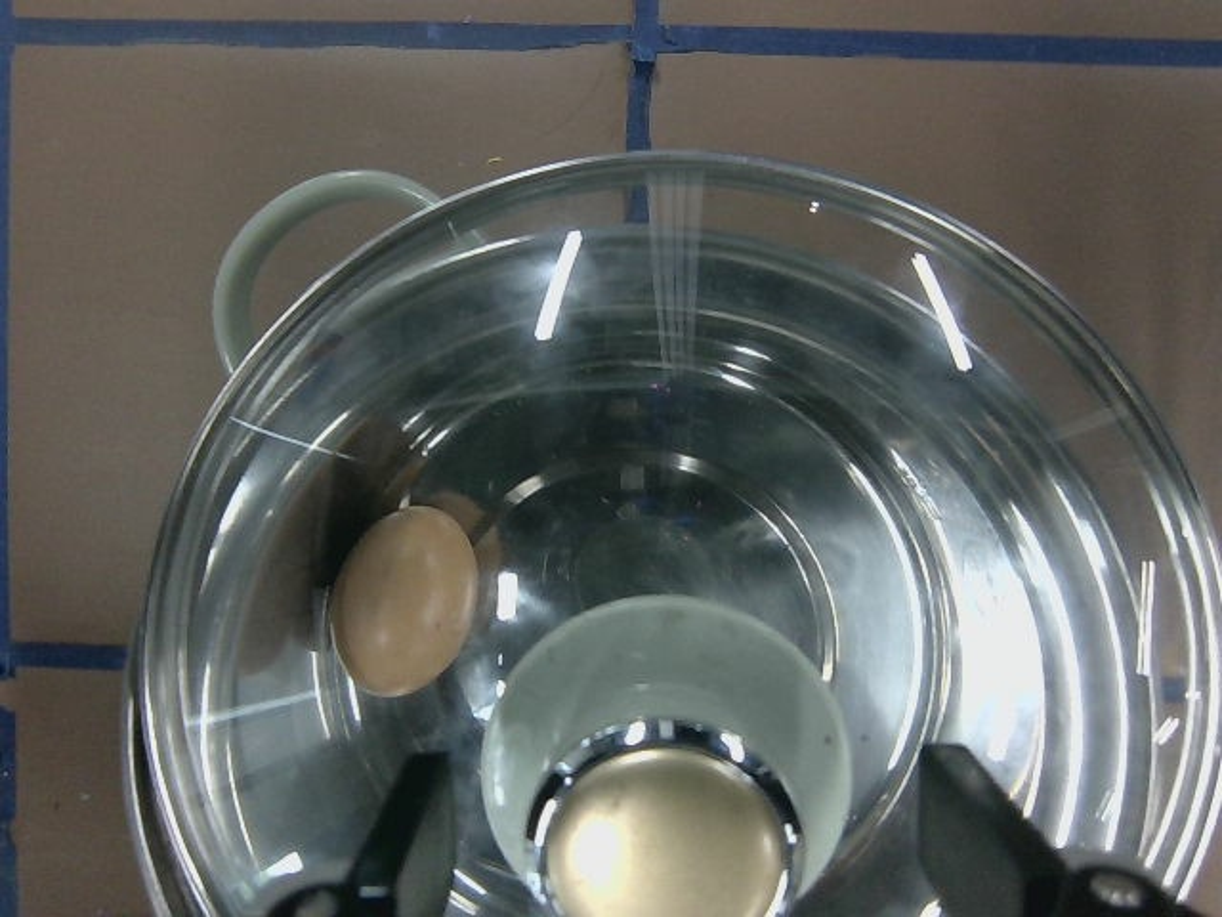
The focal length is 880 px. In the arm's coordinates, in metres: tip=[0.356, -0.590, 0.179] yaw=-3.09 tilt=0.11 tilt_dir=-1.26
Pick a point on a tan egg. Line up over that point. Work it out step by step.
Tan egg: pixel (405, 602)
Going straight down, the gripper lands at: (682, 784)
Error right in the image ≈ -0.076 m
Error up in the image ≈ 0.020 m
Image right, in the arm's axes = (cos(yaw), sin(yaw)) = (cos(-3.09), sin(-3.09)) = (-0.999, -0.052)
Image up, in the arm's axes = (-sin(yaw), cos(yaw)) = (0.052, -0.999)
Move = error right × image right + error up × image up = -0.076 × (-0.999, -0.052) + 0.020 × (0.052, -0.999) = (0.077, -0.016) m
Target = tip + move = (0.356, -0.590) + (0.077, -0.016) = (0.433, -0.606) m
Distance to move = √(0.077² + (-0.016)²) = 0.079 m
Lined up before moving (within 0.02 m)? 0.079 ≥ 0.02, so no
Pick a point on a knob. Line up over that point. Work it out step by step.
Knob: pixel (659, 841)
Going straight down, the gripper lands at: (682, 784)
Error right in the image ≈ -0.004 m
Error up in the image ≈ -0.007 m
Image right, in the arm's axes = (cos(yaw), sin(yaw)) = (cos(-3.09), sin(-3.09)) = (-0.999, -0.052)
Image up, in the arm's axes = (-sin(yaw), cos(yaw)) = (0.052, -0.999)
Move = error right × image right + error up × image up = -0.004 × (-0.999, -0.052) + (-0.007) × (0.052, -0.999) = (0.004, 0.007) m
Target = tip + move = (0.356, -0.590) + (0.004, 0.007) = (0.360, -0.583) m
Distance to move = √(0.004² + 0.007²) = 0.008 m
Lined up before moving (within 0.02 m)? 0.008 < 0.02, so yes
